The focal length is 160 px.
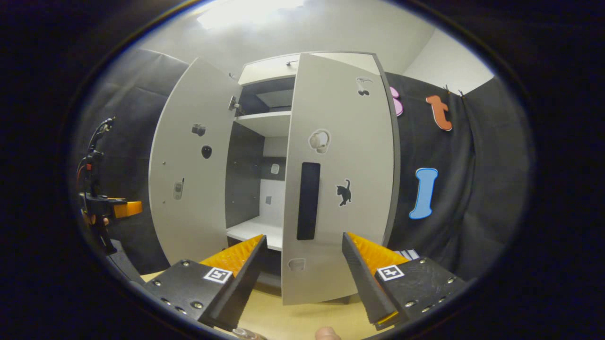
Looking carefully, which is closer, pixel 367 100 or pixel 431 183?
pixel 367 100

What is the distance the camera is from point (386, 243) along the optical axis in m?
0.30

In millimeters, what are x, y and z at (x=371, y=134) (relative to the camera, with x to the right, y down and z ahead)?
(161, -104, 319)

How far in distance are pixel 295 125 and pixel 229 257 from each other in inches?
11.30

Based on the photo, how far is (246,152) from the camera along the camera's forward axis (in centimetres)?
56.7

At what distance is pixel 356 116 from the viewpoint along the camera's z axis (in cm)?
32.0

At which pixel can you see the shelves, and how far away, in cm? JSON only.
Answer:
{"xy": [255, 229], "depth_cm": 50.4}

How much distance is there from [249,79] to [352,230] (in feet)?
2.07

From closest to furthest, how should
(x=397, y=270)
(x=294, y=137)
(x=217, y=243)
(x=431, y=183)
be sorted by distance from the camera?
(x=397, y=270) < (x=294, y=137) < (x=217, y=243) < (x=431, y=183)

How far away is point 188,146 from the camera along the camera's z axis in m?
0.28

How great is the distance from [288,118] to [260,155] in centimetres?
29.6

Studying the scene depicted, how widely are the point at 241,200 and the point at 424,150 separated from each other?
904mm

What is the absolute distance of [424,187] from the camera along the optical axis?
1.972ft

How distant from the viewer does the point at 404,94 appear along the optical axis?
0.60 m

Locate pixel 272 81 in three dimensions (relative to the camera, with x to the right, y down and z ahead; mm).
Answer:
(-108, -363, 427)

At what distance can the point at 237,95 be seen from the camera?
423 mm

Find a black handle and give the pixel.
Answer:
(308, 200)

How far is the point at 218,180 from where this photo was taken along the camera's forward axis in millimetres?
407

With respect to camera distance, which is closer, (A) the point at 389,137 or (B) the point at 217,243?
(A) the point at 389,137
